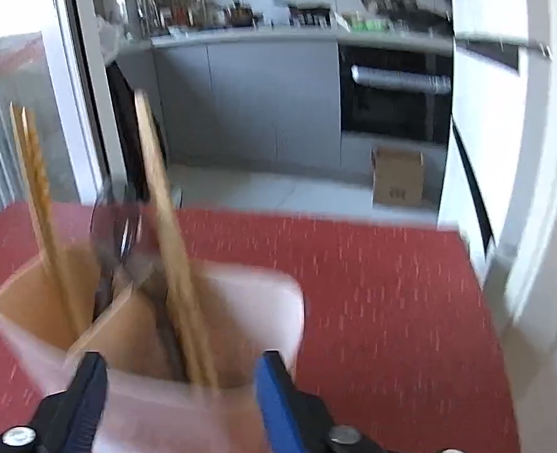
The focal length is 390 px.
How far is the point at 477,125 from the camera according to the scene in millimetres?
757

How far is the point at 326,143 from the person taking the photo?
193.4 cm

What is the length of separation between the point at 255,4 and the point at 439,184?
1.479 m

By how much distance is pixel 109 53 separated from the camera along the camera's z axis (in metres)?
0.770

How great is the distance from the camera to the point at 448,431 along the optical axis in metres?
0.241

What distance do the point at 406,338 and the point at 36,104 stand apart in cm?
73.4

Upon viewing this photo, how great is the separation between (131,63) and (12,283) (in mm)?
2033

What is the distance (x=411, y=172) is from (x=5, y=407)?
1.722 metres

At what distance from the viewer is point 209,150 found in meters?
2.165

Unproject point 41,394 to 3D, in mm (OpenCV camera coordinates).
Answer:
(-189, 138, 253)

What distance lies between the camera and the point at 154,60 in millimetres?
1979

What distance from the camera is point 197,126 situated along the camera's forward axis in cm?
211.1

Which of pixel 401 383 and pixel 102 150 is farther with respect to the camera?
pixel 102 150

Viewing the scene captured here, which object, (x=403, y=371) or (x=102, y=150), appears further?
(x=102, y=150)

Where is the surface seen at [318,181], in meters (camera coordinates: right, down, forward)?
(0.218, -0.235, 2.046)

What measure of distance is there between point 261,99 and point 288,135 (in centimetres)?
22.9

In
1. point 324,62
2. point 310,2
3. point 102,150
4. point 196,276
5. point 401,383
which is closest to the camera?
point 196,276

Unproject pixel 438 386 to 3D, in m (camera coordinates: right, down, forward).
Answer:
(0.137, 0.122, 0.278)

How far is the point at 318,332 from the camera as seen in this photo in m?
0.335

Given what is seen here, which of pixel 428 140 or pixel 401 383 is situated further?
pixel 428 140

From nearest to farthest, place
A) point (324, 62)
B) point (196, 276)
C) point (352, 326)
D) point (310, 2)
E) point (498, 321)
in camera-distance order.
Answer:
1. point (196, 276)
2. point (352, 326)
3. point (498, 321)
4. point (324, 62)
5. point (310, 2)

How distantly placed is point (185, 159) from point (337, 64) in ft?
3.478

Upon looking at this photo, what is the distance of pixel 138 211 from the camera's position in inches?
7.69
